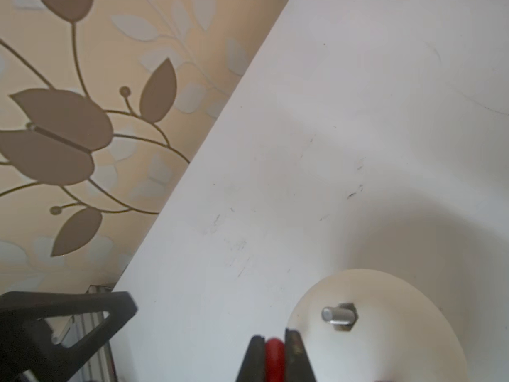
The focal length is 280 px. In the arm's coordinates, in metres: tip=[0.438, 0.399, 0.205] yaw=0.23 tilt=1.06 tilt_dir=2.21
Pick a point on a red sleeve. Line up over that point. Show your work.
Red sleeve: at (274, 373)
Going straight down, the gripper lands at: (357, 349)
Gap right in the image ≈ 0.012 m (measured parallel to the ground, though from here the point appears left of the landing spot)
Gap up in the image ≈ -0.004 m
Image right, in the arm's axes = (cos(yaw), sin(yaw)) = (cos(0.23), sin(0.23)) = (0.974, 0.228)
Image up, in the arm's axes = (-sin(yaw), cos(yaw)) = (-0.228, 0.974)
Move = gap right * image right + gap up * image up = 0.012 * (0.974, 0.228) + (-0.004) * (-0.228, 0.974) = (0.013, -0.001) m
Goal = tip + move = (0.438, 0.399) + (0.013, -0.001) = (0.451, 0.398) m
Length of the move = sqrt(0.013^2 + (-0.001)^2) = 0.013 m
Lined up already (within 0.02 m)? 0.013 < 0.02, so yes
